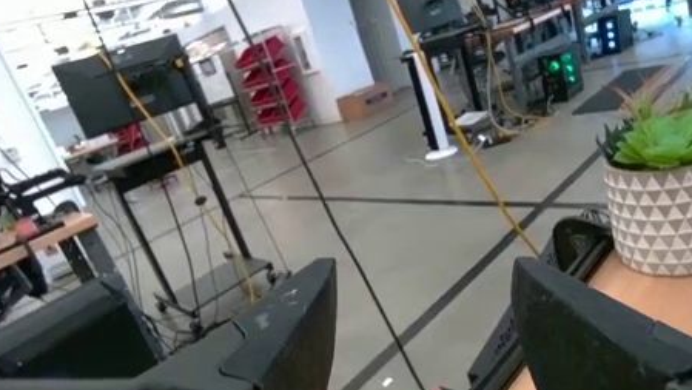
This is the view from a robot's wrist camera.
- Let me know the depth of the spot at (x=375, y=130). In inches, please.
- 223.5in or so.
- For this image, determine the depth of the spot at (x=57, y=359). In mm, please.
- Close to 1979mm.
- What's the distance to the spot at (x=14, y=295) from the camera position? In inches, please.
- 86.7in.
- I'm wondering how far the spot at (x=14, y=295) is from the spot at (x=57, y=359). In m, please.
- Best guess: 0.428m.
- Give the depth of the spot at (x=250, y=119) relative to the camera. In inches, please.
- Approximately 245.5in.
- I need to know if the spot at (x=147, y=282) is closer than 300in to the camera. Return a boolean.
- True
